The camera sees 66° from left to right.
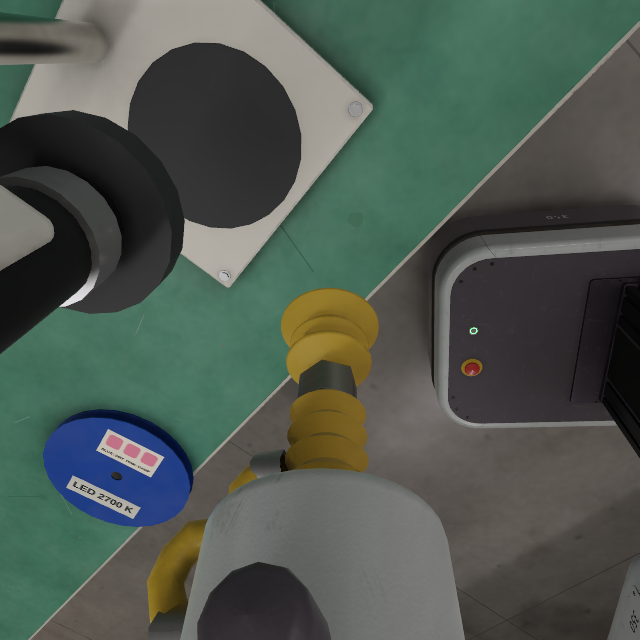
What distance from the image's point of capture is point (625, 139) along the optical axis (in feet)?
3.612

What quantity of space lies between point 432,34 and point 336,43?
2.76 inches

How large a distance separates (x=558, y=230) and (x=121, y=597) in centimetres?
224.3

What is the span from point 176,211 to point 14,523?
66.9cm

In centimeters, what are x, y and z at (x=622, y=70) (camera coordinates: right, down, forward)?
(64.3, -53.1, 103.9)

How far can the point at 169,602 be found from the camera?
7.7 cm

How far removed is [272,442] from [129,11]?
142.2 centimetres

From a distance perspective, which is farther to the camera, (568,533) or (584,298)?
(568,533)

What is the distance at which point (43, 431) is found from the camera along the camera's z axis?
58.1cm

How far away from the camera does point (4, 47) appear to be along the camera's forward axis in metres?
0.259

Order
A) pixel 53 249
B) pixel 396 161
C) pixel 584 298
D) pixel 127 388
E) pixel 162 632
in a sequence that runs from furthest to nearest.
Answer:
pixel 584 298
pixel 127 388
pixel 396 161
pixel 53 249
pixel 162 632

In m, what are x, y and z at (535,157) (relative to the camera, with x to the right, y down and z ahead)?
(0.501, -0.378, 1.135)

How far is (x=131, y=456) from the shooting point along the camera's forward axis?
0.566 metres

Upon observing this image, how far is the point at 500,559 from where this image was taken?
1.800 meters

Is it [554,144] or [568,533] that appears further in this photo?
[568,533]

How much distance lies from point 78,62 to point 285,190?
0.554 feet

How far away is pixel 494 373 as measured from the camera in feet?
3.707

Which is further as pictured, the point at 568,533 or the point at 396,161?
the point at 568,533

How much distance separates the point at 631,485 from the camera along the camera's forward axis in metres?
1.578

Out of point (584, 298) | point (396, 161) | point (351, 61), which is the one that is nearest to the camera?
point (351, 61)

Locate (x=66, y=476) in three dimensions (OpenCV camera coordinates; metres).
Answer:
(-0.307, 0.190, 0.592)

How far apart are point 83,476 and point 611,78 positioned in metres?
1.240

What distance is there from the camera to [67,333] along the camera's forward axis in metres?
0.510
